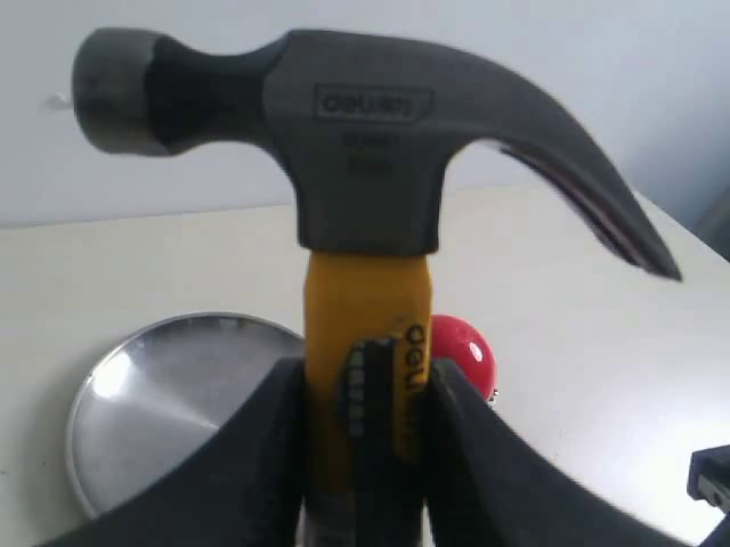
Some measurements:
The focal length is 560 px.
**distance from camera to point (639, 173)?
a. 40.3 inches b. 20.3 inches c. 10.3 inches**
a.

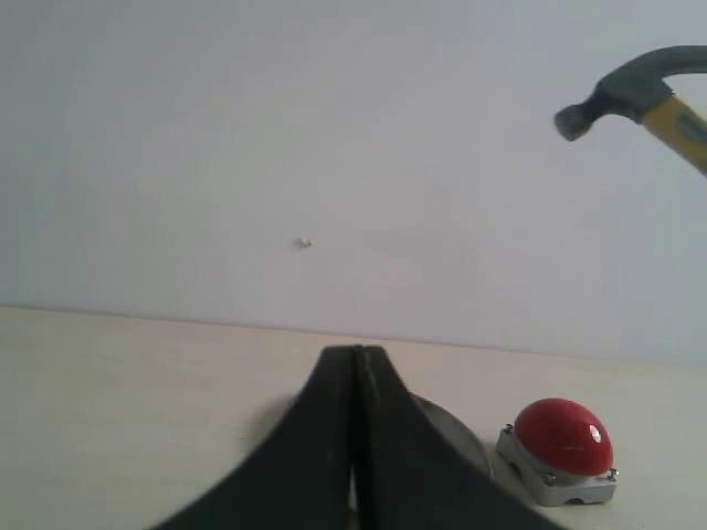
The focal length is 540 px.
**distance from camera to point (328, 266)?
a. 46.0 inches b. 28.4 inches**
b.

